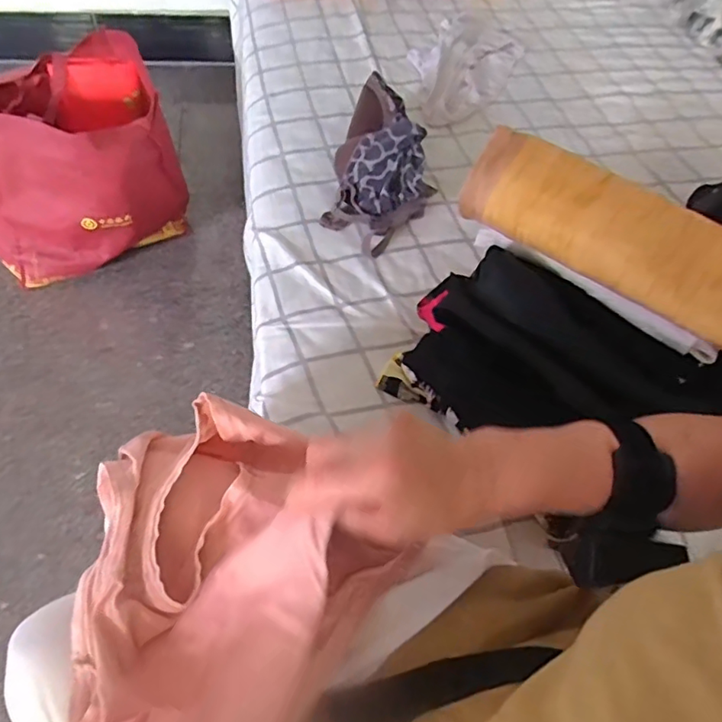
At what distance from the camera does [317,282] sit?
2.106 feet

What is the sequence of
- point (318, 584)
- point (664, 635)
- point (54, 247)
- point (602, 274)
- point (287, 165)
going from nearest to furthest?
point (664, 635)
point (318, 584)
point (602, 274)
point (287, 165)
point (54, 247)

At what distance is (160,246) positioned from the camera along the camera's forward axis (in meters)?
1.194

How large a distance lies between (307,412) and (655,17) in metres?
1.117

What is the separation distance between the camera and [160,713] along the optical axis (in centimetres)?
30.0

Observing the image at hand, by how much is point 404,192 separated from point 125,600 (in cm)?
54.1

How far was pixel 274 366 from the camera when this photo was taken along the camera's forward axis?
593 mm

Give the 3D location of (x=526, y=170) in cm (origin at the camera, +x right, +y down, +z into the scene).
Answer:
(14.7, -17.0, 51.1)

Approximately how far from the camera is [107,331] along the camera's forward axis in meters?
1.041

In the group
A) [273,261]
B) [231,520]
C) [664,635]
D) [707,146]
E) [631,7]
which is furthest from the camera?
[631,7]

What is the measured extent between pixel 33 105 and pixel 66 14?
895mm

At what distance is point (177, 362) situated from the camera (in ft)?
3.345

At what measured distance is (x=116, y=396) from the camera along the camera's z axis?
96.0 cm

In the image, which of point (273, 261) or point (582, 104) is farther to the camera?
point (582, 104)

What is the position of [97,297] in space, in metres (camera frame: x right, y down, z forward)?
(-0.548, -0.131, 1.087)

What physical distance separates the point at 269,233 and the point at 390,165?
0.567 ft

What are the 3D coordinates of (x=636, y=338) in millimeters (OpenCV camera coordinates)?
(243, -19, 509)

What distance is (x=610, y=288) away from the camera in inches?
19.43

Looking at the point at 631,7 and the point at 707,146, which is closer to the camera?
the point at 707,146

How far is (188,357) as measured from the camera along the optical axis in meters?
1.031

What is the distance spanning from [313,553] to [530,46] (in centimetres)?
102.4

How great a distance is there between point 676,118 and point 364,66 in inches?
19.80

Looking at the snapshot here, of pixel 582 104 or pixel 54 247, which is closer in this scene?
pixel 582 104
